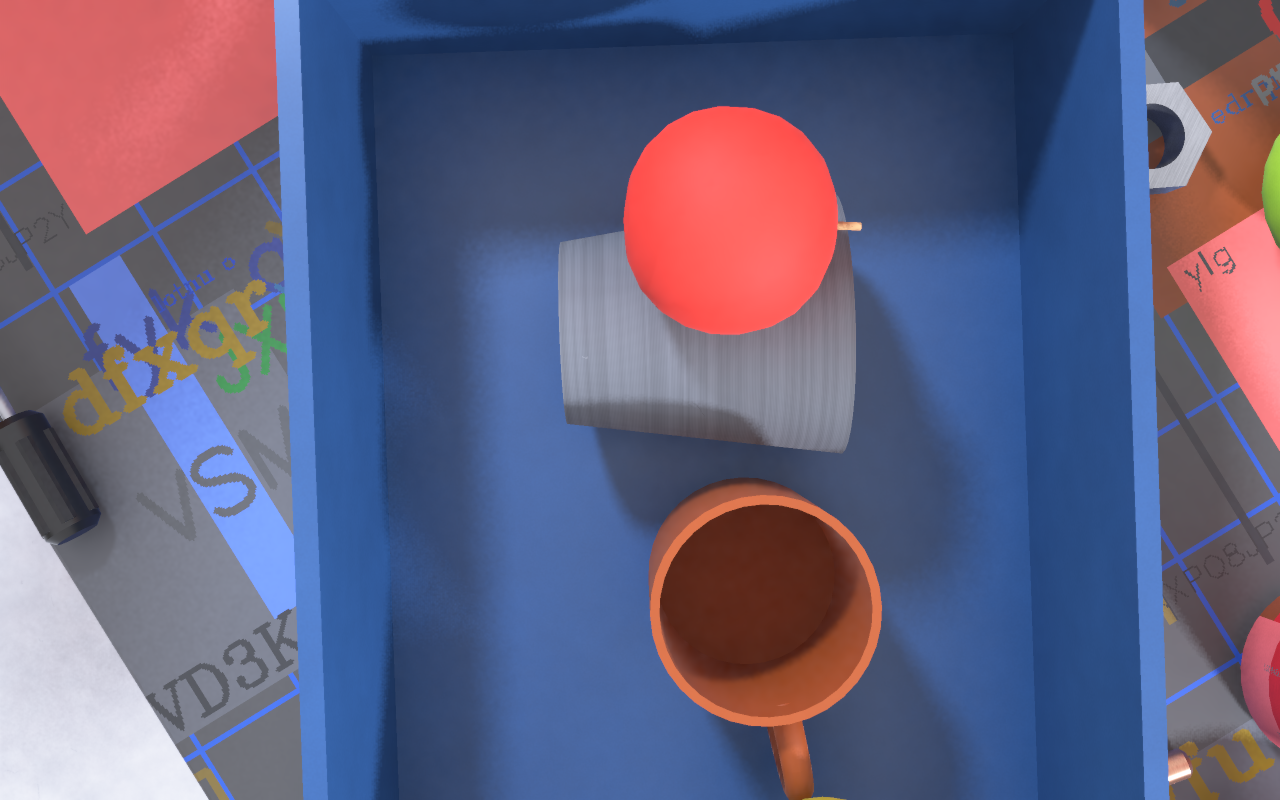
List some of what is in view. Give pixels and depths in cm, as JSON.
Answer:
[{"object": "screwdriver", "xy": [44, 476], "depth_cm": 51.7}, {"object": "cup", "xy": [700, 370], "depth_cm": 45.6}]

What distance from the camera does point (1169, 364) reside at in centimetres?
54.0

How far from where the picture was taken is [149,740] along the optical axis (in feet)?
4.503

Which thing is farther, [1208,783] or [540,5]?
[1208,783]

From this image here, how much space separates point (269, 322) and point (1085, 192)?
30.2cm

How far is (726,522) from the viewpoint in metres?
0.533

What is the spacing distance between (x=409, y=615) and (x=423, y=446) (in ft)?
0.214

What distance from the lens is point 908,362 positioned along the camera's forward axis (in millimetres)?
537

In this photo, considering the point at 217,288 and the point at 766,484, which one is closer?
the point at 766,484

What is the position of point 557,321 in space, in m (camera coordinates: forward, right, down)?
(0.537, -0.032, -0.030)

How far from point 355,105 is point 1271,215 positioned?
13.07 inches

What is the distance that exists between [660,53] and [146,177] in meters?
0.203

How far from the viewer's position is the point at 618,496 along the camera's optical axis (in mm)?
537

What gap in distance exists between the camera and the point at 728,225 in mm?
389

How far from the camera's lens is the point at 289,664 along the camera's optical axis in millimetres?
541

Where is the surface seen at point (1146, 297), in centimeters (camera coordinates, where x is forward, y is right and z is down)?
(41.9, 15.2, -3.1)

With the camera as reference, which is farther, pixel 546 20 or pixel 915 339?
pixel 915 339

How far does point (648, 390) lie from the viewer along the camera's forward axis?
46.2 centimetres
